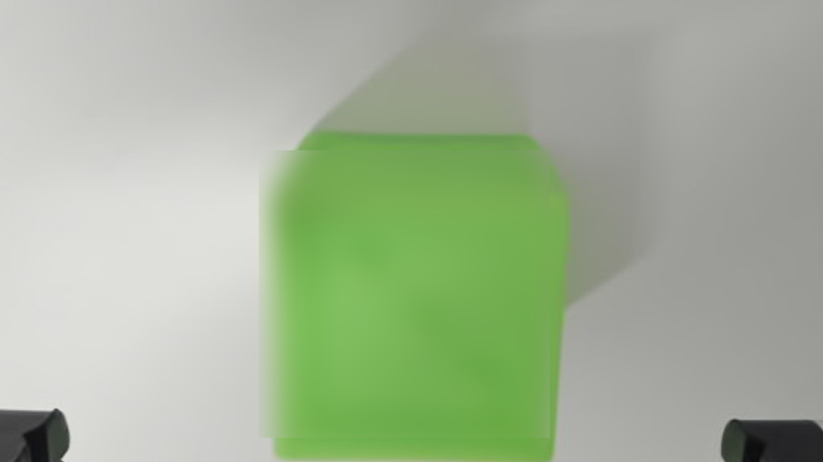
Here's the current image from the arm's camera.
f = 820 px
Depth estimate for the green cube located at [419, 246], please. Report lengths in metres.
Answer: ~0.149 m.
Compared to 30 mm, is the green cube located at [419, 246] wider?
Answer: Yes.
